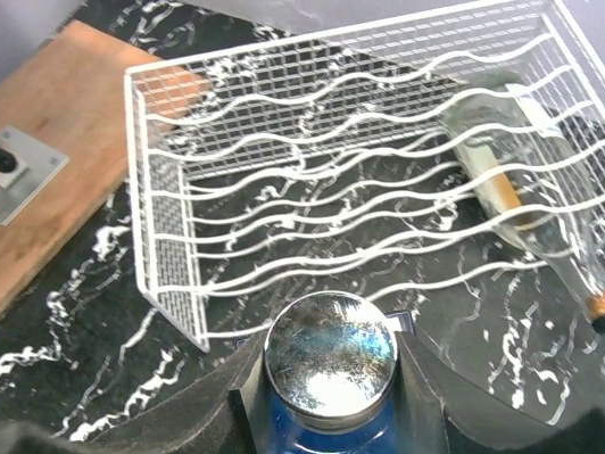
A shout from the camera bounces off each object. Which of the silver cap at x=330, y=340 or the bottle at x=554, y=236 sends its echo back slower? the bottle
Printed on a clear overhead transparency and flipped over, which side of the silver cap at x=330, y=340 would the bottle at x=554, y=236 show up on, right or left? left
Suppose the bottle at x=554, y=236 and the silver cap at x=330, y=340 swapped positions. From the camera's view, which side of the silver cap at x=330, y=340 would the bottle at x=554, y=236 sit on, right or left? left
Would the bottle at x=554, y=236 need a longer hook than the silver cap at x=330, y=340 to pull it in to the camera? yes
